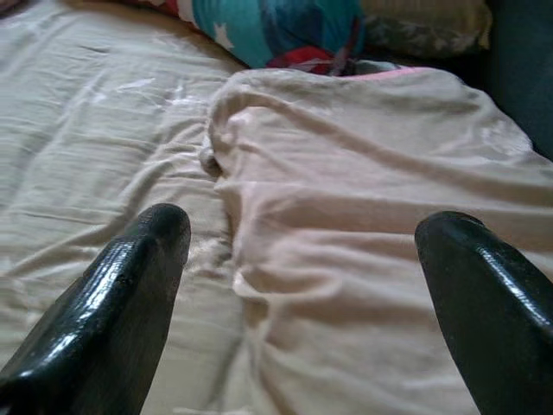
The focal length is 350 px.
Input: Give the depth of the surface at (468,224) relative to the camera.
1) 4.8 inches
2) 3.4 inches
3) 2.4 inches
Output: 2) 3.4 inches
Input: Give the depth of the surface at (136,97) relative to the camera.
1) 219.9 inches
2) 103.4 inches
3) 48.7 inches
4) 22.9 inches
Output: 4) 22.9 inches
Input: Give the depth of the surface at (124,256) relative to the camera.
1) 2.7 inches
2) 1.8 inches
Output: 1) 2.7 inches
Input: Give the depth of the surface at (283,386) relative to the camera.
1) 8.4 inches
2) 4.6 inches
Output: 1) 8.4 inches
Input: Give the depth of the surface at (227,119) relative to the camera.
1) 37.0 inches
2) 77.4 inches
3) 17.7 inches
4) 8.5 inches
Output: 3) 17.7 inches
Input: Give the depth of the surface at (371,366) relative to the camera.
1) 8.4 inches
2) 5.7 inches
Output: 1) 8.4 inches
